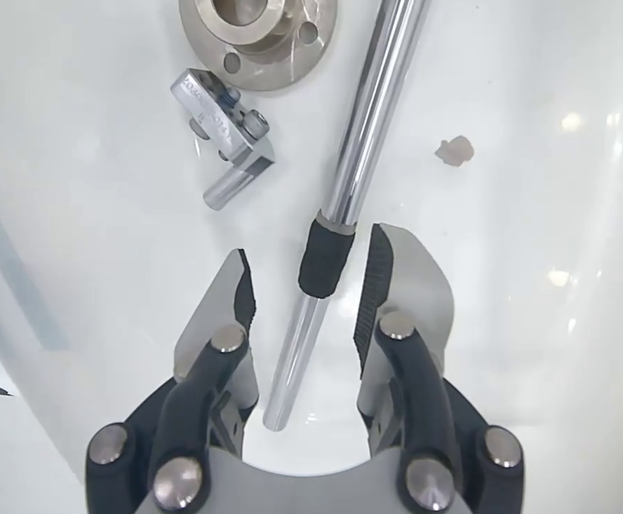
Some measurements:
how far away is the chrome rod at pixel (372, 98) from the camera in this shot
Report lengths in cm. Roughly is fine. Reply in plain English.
The chrome rod at pixel (372, 98) sits about 12 centimetres away.
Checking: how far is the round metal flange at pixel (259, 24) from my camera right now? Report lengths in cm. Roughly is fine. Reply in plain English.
It's about 11 centimetres away.
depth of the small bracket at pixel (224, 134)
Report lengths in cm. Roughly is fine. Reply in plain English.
It's 13 centimetres away.
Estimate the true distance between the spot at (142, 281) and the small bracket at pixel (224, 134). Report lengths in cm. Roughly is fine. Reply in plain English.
About 11 centimetres.
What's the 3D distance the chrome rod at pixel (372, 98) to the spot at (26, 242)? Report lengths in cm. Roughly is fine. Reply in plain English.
Looks like 20 centimetres.
